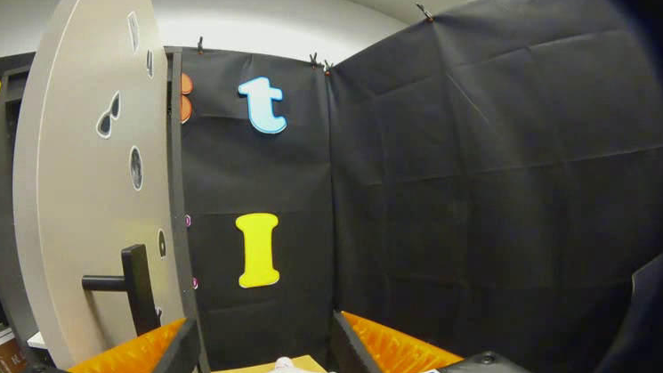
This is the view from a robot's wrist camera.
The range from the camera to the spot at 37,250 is 8 centimetres.
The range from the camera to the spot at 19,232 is 7 centimetres.
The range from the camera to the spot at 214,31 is 100 centimetres.
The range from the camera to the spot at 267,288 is 96 centimetres.
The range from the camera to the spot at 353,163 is 108 centimetres.
